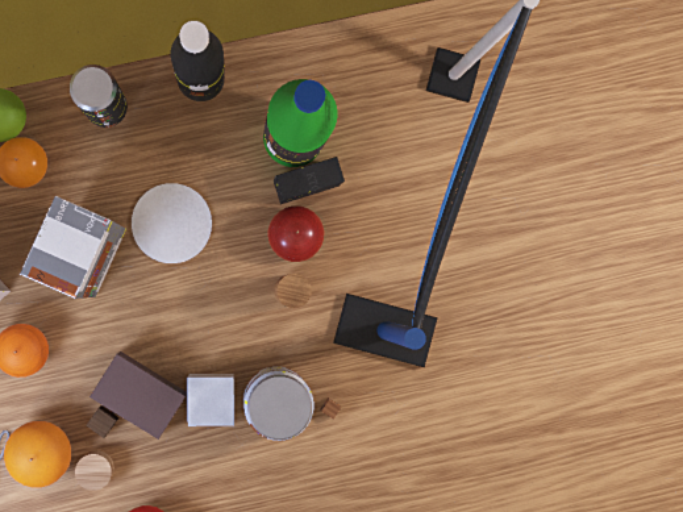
Depth ordering question: the cylinder @ (x=94, y=470) in front of the spot at (x=453, y=220) relative to the camera?
Answer: No.
Depth ordering question: the spot at (x=44, y=448) in front of the spot at (x=312, y=87) relative to the camera?
Answer: No.
Depth ordering question: the bottle @ (x=299, y=123) in front of the spot at (x=373, y=303) relative to the camera?
Answer: Yes.
